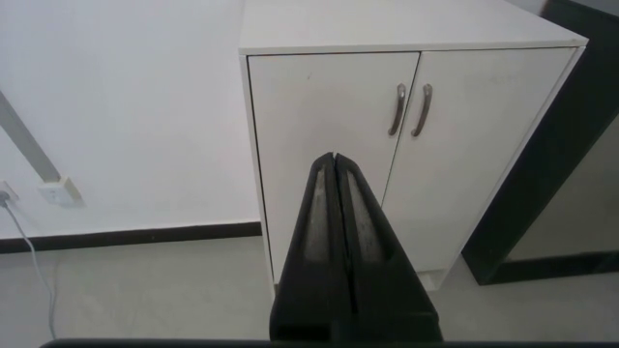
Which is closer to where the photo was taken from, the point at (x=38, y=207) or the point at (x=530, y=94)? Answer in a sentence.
For the point at (x=38, y=207) versus the point at (x=530, y=94), closer to the camera is the point at (x=530, y=94).
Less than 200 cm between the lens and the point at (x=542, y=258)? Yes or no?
Yes
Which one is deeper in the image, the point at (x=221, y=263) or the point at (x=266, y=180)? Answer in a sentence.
Looking at the point at (x=266, y=180) and the point at (x=221, y=263), the one further back is the point at (x=221, y=263).
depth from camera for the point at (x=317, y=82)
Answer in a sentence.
Along the camera's viewing axis, the point at (x=317, y=82) is 45.4 cm out.
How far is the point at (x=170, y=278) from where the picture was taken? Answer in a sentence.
The point at (x=170, y=278) sits 101.0 cm from the camera.
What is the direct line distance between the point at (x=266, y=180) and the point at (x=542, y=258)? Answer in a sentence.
The point at (x=266, y=180) and the point at (x=542, y=258) are 92.1 cm apart.
